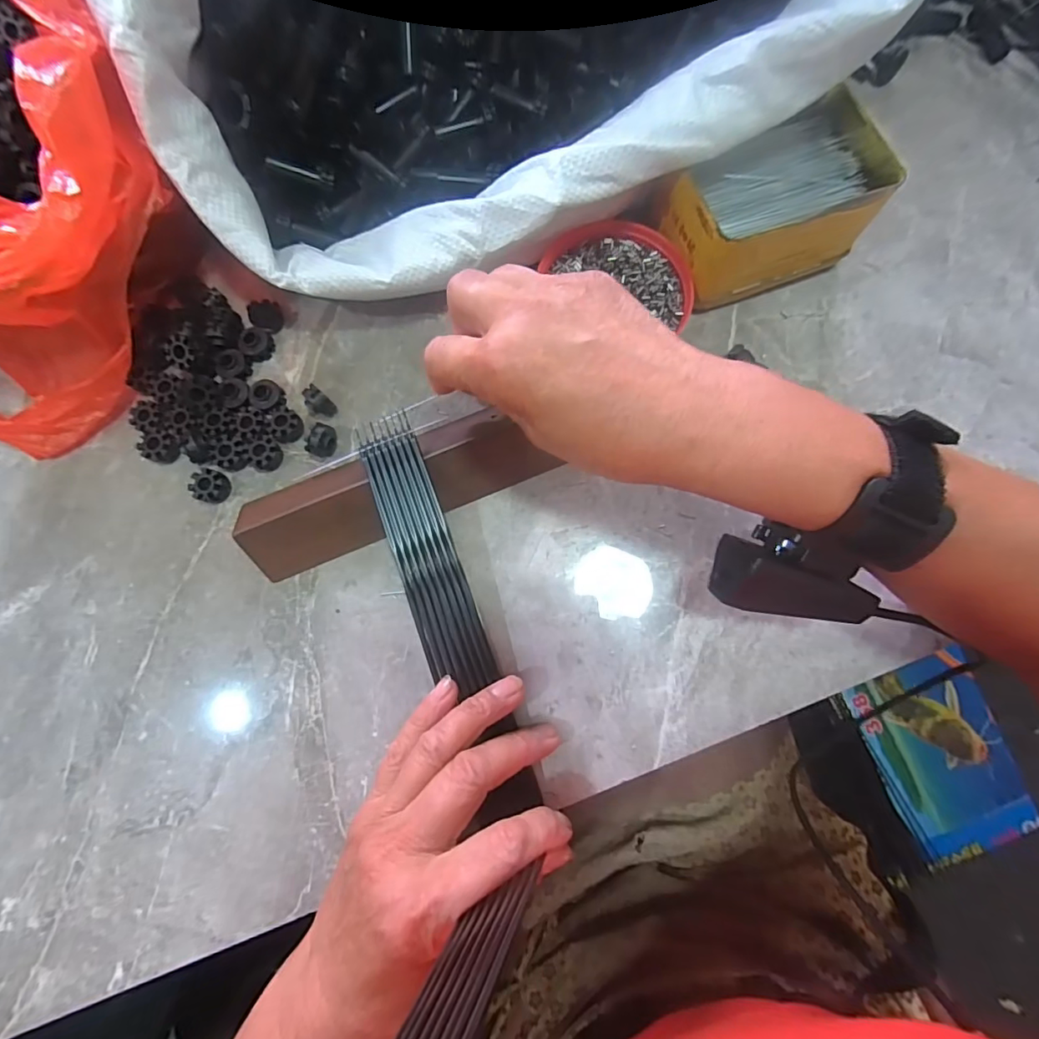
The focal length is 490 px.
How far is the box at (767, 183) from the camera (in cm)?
29.2
